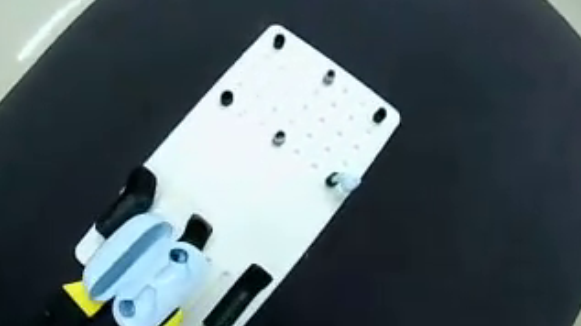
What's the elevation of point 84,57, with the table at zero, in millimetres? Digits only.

0

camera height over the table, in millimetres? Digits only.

331

